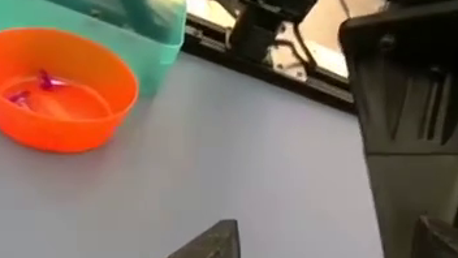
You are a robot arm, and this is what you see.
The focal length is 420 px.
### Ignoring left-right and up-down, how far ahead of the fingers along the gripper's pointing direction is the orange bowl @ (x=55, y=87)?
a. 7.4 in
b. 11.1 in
b

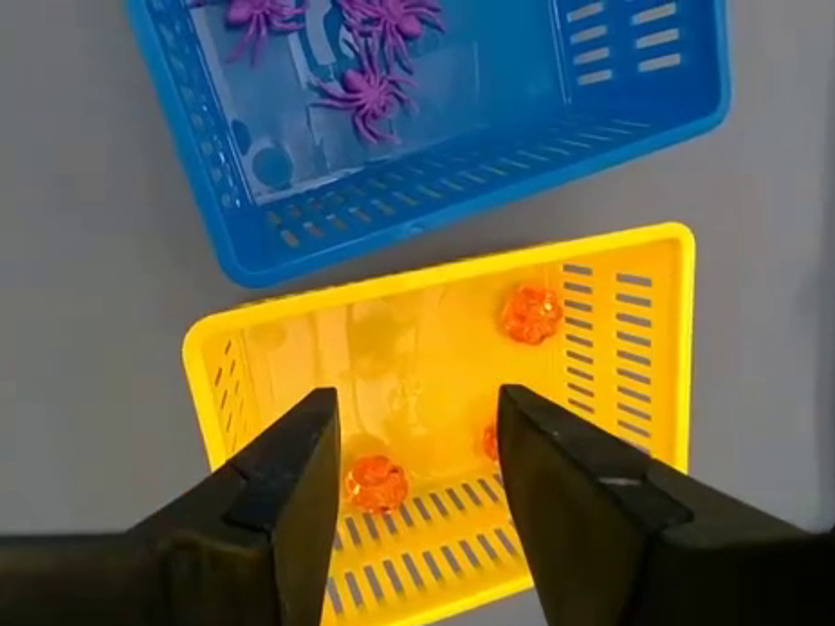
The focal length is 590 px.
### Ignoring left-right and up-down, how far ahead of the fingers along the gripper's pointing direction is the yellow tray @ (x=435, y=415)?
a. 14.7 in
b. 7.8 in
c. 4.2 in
c

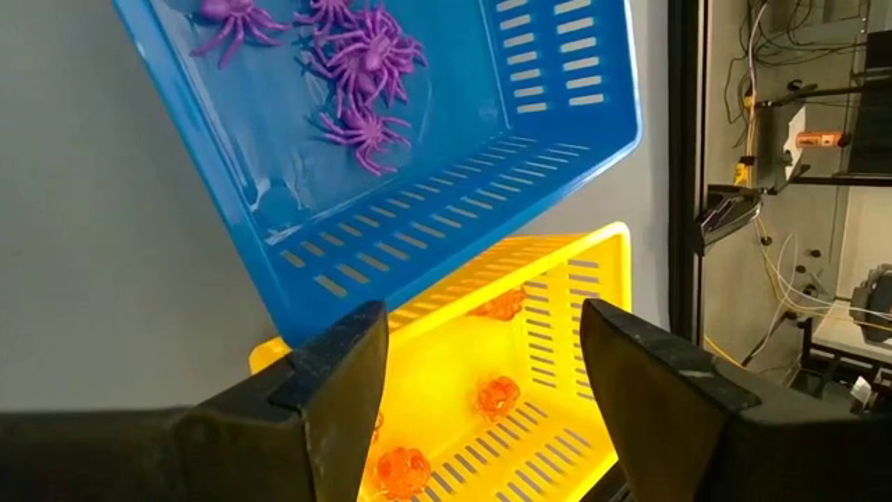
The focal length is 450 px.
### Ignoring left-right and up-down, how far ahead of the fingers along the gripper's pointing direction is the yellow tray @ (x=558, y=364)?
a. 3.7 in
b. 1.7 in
a

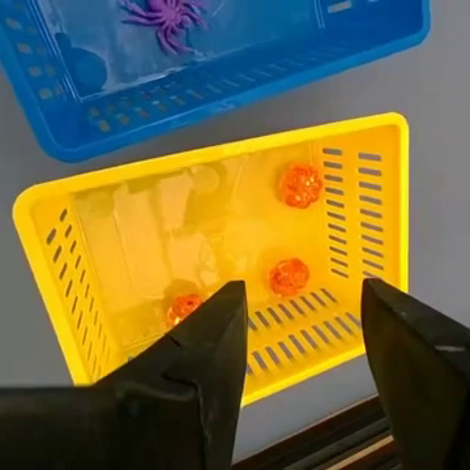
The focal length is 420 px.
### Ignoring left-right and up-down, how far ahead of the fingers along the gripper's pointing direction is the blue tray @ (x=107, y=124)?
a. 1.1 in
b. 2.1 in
b

